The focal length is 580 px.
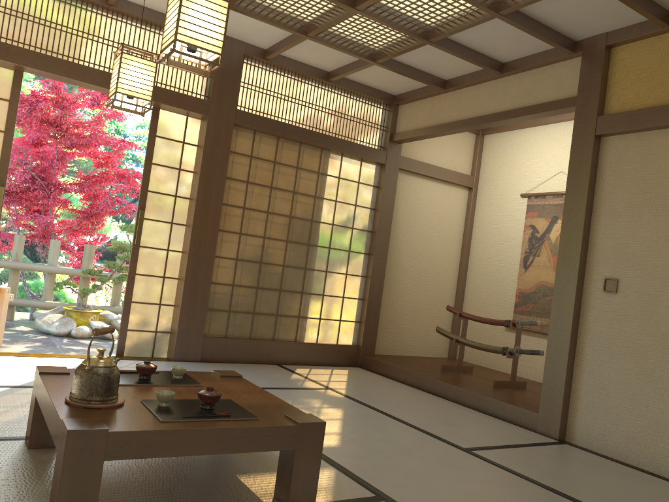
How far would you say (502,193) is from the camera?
22.2 ft

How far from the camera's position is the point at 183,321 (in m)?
5.20

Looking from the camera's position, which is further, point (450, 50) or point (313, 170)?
point (313, 170)

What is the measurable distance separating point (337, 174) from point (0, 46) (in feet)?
10.4

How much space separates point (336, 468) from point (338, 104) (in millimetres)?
4133

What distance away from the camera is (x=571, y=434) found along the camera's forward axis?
13.6ft

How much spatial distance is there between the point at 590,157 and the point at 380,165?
2584 mm

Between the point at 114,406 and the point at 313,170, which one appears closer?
the point at 114,406

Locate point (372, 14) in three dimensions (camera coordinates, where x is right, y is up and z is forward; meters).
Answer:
(0.28, 1.76, 4.32)

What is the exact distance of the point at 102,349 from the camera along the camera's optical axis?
89.8 inches

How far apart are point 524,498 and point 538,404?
200 cm

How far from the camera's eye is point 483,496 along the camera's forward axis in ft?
9.15

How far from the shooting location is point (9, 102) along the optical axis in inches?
180

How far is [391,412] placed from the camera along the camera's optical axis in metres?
4.31

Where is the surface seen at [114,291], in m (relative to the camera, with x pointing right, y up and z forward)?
(-2.86, -0.52, 7.53)

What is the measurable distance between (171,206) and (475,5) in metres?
3.07

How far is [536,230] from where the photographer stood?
6275 mm

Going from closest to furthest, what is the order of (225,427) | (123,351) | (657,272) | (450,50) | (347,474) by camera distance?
1. (225,427)
2. (347,474)
3. (657,272)
4. (450,50)
5. (123,351)

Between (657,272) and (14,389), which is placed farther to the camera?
(657,272)

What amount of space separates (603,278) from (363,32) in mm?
2678

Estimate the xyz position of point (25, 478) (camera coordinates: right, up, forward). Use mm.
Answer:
(-1221, -900, 2291)

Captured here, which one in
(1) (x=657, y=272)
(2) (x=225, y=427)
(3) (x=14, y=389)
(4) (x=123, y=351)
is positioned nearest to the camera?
(2) (x=225, y=427)

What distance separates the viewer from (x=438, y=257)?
690 cm
